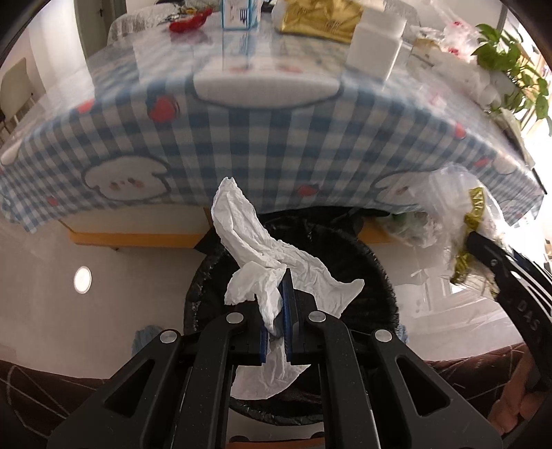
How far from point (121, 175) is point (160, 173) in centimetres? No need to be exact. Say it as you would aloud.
Five centimetres.

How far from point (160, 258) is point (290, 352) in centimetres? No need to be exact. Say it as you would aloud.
Fifty-five centimetres.

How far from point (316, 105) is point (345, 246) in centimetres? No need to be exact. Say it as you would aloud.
Twenty-one centimetres.

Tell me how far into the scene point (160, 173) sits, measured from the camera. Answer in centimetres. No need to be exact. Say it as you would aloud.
Eighteen centimetres.

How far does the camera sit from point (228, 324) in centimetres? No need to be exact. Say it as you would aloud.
Seven centimetres.

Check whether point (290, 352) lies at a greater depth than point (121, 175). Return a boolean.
False

